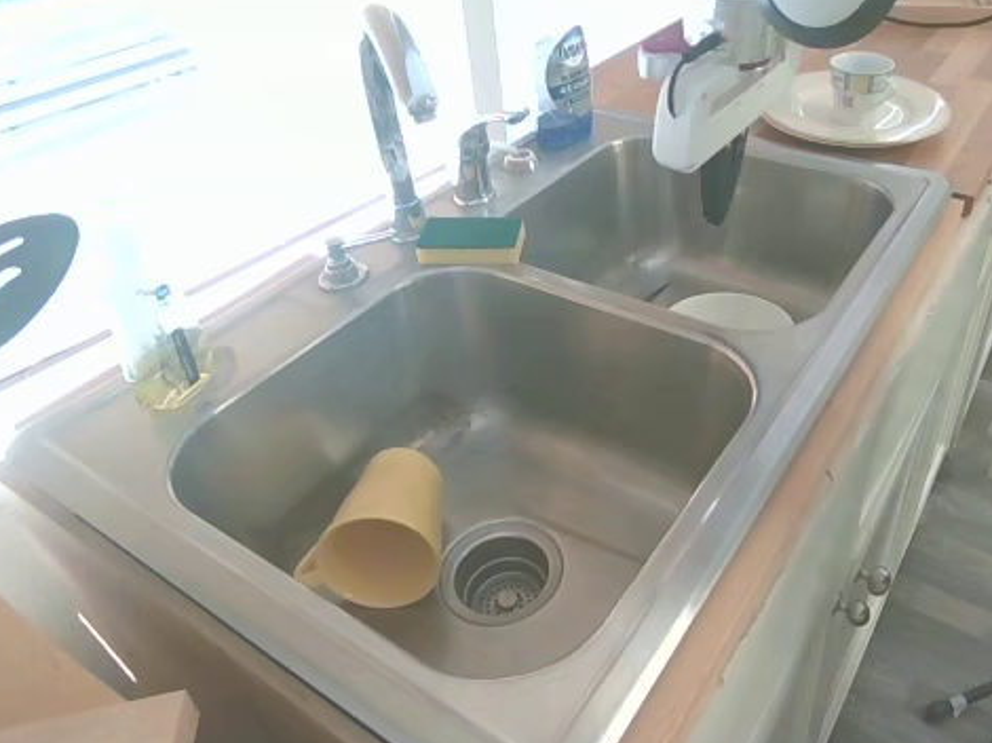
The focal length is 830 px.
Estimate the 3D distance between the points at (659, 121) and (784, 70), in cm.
17.1
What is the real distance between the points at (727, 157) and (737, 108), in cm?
5.1
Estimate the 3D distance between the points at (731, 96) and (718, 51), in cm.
4.4
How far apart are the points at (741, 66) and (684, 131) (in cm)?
8.1
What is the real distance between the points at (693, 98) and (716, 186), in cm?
14.2
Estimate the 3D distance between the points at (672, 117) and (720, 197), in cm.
14.0
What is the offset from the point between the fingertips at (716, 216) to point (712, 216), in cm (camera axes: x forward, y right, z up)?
-0.8, -0.5, -0.1
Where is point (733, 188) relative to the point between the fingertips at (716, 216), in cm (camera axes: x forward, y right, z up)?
-2.0, 1.3, 2.4
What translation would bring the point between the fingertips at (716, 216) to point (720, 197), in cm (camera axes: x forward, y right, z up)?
-3.2, 0.0, 1.5
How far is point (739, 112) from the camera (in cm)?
70.2
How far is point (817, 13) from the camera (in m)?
0.514
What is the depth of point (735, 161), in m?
0.751
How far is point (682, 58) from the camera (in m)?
0.618
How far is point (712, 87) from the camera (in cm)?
63.9
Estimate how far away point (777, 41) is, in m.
0.653
